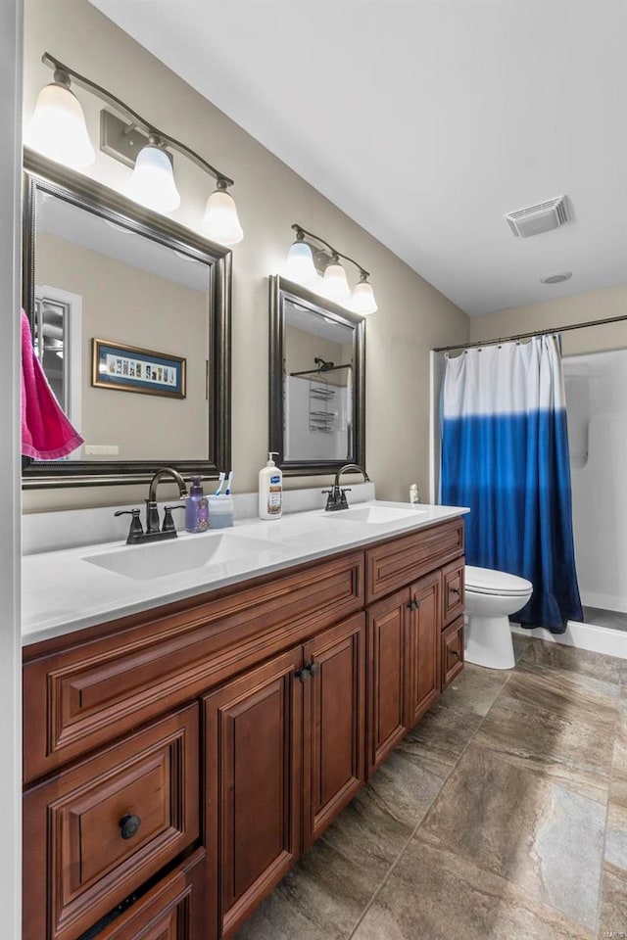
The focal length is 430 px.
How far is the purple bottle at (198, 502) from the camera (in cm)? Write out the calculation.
Edges: (196, 478), (196, 533)
True size ≈ 16.6 cm
Size in the image = 533 - 478 = 55 px
Depth = focal length · true size / size in the image = 430 · 16.6 / 55 = 129.8 cm
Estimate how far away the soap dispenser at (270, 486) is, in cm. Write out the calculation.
Edges: (270, 452), (270, 519)
True size ≈ 25.1 cm
Size in the image = 519 - 452 = 67 px
Depth = focal length · true size / size in the image = 430 · 25.1 / 67 = 161.1 cm
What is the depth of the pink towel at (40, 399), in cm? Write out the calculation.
Edges: (23, 310), (26, 458)
True size ≈ 32.7 cm
Size in the image = √((26 - 23)² + (458 - 310)²) = 148 px
Depth = focal length · true size / size in the image = 430 · 32.7 / 148 = 95.0 cm
